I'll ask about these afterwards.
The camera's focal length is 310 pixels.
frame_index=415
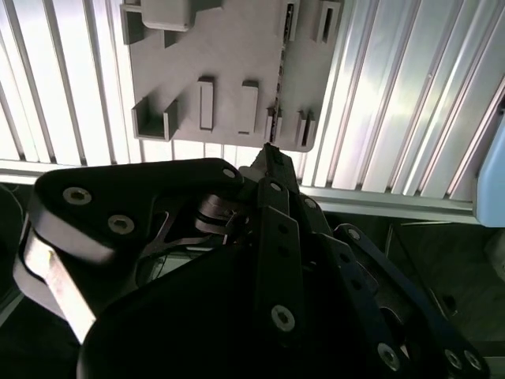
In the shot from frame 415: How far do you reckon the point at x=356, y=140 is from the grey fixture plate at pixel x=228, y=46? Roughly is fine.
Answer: 18 centimeters
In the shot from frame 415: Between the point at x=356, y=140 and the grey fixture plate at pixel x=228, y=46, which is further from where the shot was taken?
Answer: The point at x=356, y=140
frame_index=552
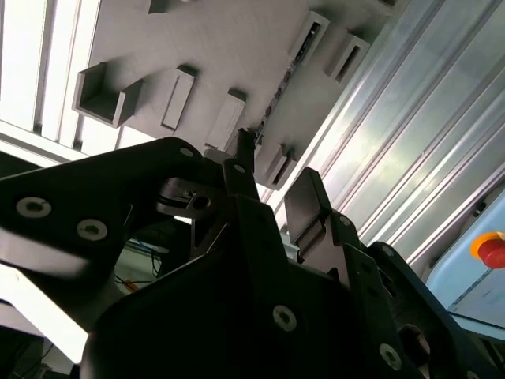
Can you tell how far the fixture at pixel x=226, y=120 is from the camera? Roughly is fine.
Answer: 28 centimeters
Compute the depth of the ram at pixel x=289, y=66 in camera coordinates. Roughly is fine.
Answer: 26 centimeters
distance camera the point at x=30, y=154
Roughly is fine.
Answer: 32 centimeters
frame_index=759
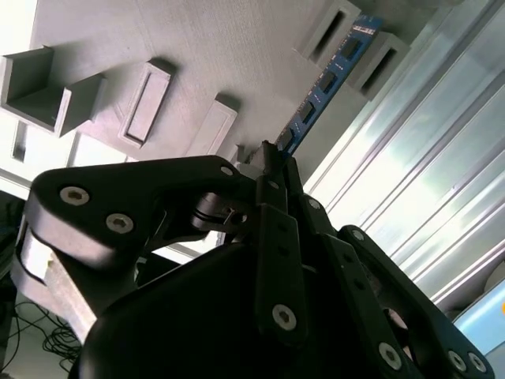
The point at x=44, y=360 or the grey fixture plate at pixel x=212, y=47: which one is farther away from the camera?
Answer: The point at x=44, y=360
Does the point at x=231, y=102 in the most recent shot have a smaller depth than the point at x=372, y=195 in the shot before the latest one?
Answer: Yes
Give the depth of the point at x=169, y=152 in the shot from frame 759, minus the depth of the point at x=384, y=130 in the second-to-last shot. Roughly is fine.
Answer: -6 centimeters
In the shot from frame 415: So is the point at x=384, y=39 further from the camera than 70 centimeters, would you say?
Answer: No
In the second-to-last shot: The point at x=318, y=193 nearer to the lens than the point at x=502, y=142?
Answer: Yes
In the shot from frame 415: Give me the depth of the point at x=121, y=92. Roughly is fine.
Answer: 35 centimeters
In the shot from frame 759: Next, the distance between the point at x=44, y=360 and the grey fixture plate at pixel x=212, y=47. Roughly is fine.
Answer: 205 centimeters
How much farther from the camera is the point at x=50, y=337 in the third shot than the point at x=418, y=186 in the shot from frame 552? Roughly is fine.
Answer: 122 centimeters
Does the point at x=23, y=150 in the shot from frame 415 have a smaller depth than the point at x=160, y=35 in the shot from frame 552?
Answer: No
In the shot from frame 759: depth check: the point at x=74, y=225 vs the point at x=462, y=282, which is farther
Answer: The point at x=462, y=282
